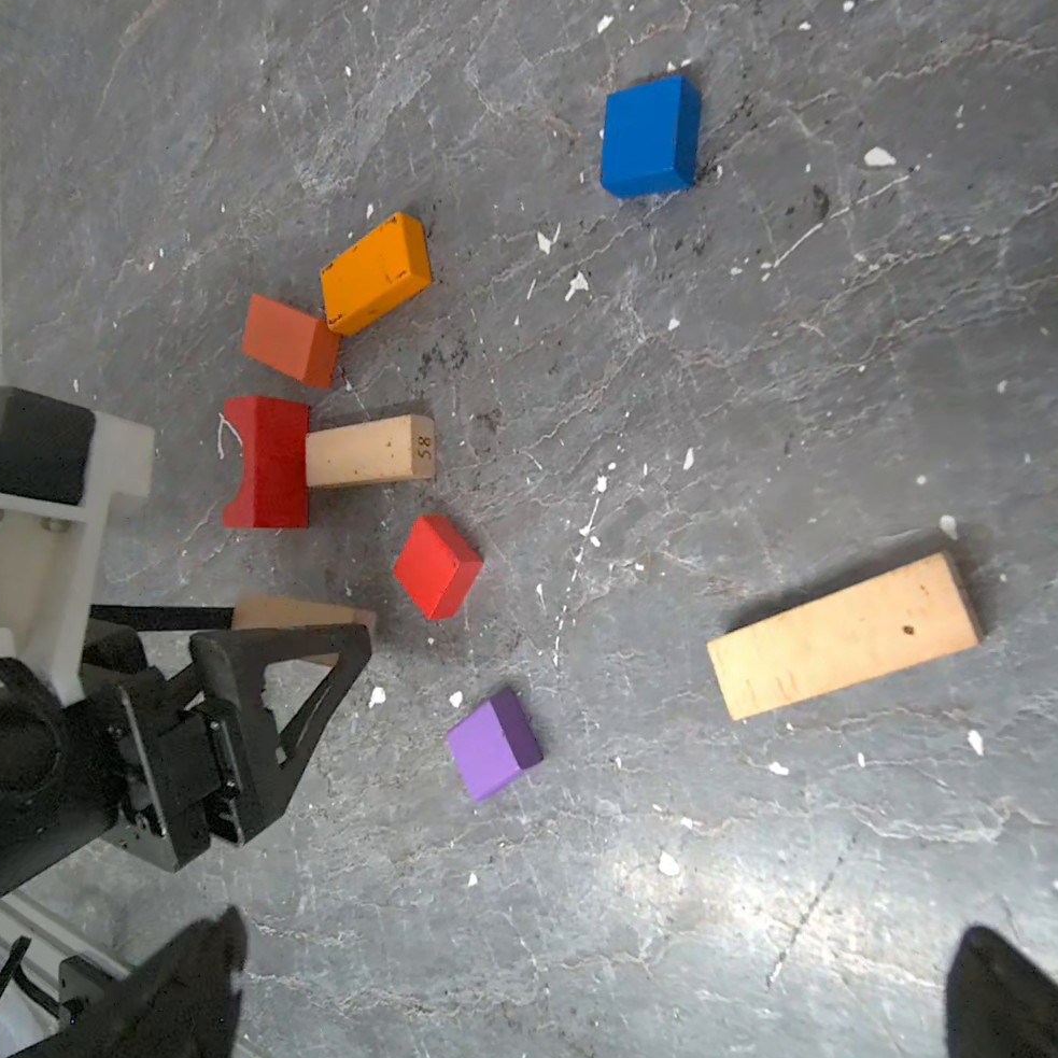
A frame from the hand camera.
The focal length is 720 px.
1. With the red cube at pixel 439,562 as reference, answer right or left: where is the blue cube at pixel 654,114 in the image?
right
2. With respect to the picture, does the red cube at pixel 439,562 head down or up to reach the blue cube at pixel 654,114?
up
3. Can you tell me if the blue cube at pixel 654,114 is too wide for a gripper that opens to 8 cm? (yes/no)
no
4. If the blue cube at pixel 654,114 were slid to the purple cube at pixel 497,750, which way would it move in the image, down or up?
down
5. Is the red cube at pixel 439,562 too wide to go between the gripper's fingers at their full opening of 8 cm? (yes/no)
no
